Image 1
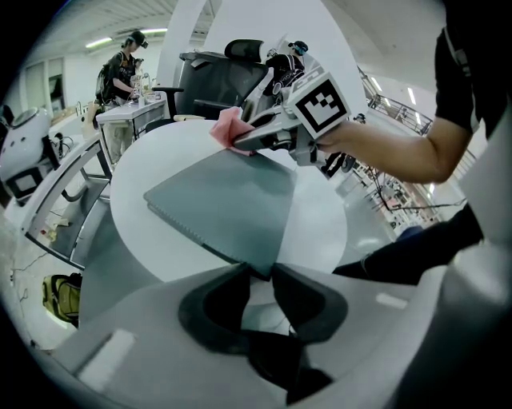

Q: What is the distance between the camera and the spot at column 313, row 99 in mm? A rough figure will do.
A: Roughly 110 millimeters.
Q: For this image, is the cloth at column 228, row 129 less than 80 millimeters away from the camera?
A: No
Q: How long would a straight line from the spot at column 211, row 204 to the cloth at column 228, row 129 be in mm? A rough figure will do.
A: Looks like 135 millimeters.
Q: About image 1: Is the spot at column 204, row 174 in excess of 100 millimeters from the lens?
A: Yes
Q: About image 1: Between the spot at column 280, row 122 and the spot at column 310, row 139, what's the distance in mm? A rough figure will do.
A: Best guess: 52 millimeters.
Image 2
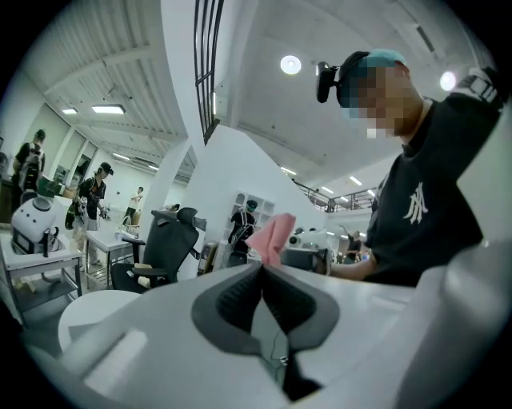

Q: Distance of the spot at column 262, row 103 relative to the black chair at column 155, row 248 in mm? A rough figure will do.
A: It's about 5560 millimeters.
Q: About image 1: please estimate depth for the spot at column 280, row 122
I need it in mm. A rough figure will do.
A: About 161 millimeters.
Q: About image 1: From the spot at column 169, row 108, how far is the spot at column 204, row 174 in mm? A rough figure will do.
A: My estimate is 1109 millimeters.
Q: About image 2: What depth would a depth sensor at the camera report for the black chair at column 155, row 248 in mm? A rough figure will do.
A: Depth: 1063 millimeters.
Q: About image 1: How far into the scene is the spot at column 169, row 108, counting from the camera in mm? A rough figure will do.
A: Its depth is about 685 millimeters.
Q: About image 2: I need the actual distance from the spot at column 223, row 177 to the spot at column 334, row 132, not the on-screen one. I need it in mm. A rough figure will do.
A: Just about 4806 millimeters.
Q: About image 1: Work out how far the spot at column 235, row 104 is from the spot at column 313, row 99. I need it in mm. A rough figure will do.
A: The distance is about 882 millimeters.
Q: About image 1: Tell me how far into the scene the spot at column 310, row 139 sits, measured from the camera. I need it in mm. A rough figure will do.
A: I'd estimate 165 millimeters.
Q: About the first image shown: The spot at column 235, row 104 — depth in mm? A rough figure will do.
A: Around 723 millimeters.
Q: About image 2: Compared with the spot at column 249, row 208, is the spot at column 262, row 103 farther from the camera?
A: Yes
